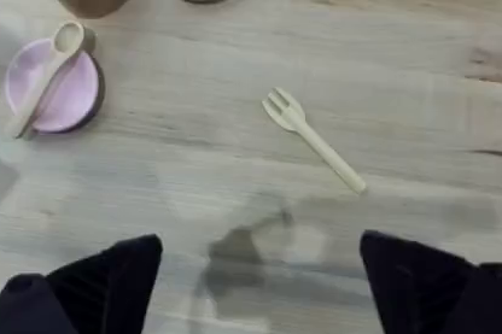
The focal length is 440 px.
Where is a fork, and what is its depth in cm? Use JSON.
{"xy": [282, 107], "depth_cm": 36.6}
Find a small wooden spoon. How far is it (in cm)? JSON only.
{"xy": [68, 37], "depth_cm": 36.6}
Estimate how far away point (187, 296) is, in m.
0.373
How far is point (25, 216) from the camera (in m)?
0.381
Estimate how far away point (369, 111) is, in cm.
36.9
